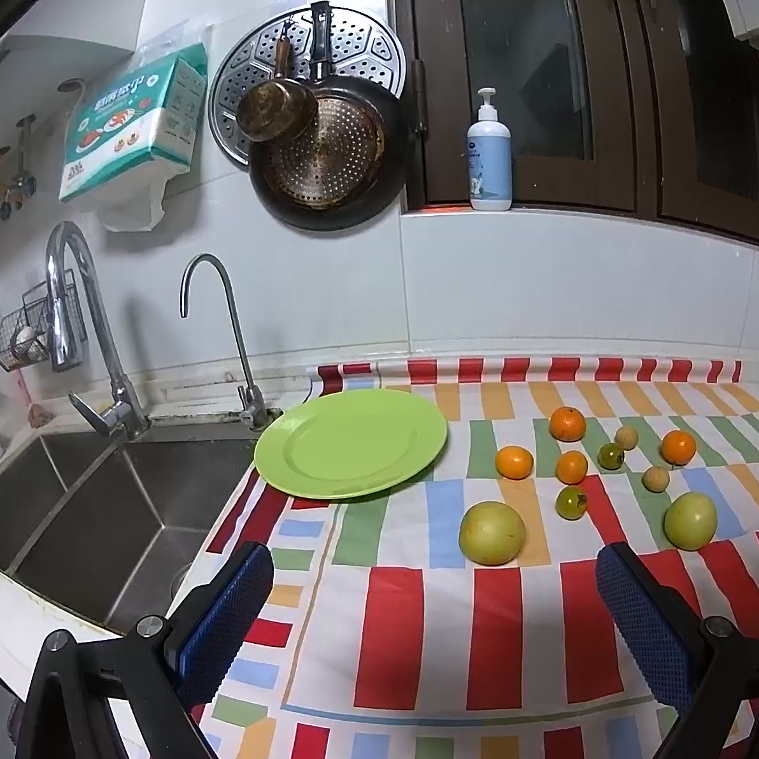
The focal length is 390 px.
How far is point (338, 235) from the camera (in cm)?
48.4
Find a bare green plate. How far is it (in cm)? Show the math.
Location: (352, 441)
Edge pixels: (254, 464), (447, 423)
Size in pixels = sqrt((447 - 254)^2 + (464 - 423)^2) = 197 px
Real size ≈ 22.0 cm
Distance = focal length * real size / size in pixels = 390 * 22.0 / 197 = 43.6 cm
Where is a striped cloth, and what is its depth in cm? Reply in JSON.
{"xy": [502, 637], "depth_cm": 23.7}
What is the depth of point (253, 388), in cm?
51.0
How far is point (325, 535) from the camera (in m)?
0.326
